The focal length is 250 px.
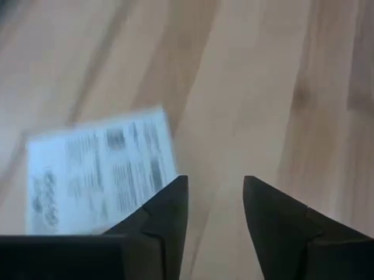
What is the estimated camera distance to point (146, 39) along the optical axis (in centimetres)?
25.3

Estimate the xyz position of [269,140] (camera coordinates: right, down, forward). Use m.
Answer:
(0.066, 0.000, 0.203)

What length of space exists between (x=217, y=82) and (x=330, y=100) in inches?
3.83

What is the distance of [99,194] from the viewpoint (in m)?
0.186

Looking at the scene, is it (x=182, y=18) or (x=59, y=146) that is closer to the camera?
(x=59, y=146)

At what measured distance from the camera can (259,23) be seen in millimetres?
245

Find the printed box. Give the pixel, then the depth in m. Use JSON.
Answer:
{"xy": [101, 181], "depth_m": 0.190}

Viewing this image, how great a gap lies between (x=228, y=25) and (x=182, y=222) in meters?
0.219

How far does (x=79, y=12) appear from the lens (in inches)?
10.90

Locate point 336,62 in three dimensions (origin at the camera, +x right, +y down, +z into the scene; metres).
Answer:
(0.133, -0.069, 0.220)

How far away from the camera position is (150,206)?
7.5 centimetres

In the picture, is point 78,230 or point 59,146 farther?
point 59,146

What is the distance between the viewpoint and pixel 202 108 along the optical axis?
219mm

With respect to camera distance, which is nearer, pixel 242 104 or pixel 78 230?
pixel 78 230

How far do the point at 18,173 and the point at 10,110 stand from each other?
0.218 feet

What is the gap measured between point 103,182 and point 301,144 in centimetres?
15.6

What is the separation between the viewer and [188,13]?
0.849 ft

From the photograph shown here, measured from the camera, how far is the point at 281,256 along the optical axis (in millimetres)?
71
